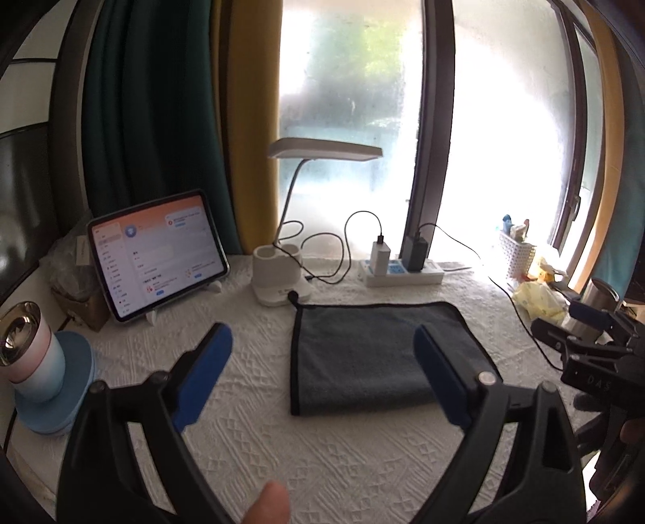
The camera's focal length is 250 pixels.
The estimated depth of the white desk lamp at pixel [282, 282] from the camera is 46.2 cm.
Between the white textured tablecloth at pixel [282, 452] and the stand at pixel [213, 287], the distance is 32.4 cm.
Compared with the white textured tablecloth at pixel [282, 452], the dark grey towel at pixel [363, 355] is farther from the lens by 12.4 cm.
